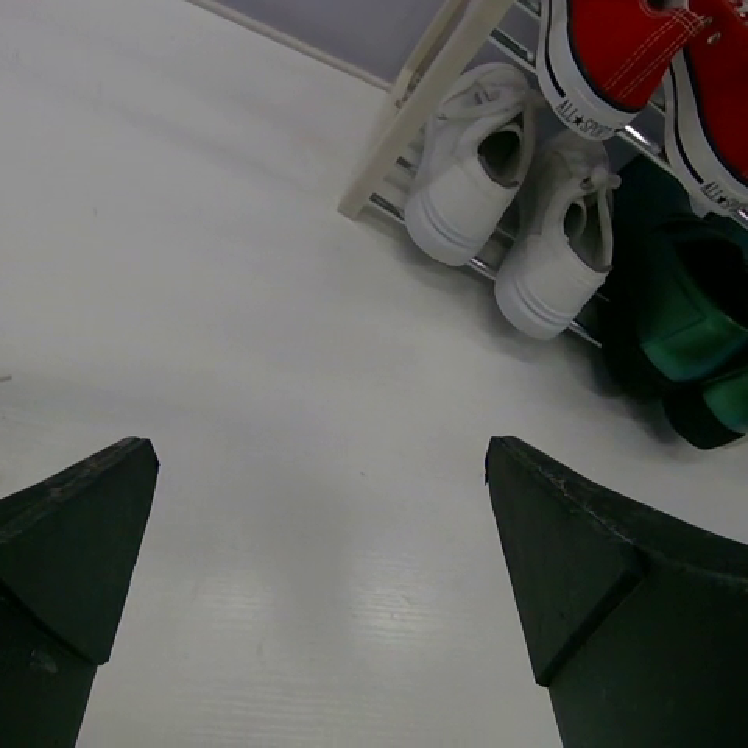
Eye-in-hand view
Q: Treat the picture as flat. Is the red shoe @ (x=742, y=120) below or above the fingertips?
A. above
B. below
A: A. above
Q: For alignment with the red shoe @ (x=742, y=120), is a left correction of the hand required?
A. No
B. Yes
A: A. No
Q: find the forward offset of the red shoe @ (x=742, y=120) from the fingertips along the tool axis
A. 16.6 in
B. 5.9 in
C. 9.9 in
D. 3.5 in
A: C. 9.9 in
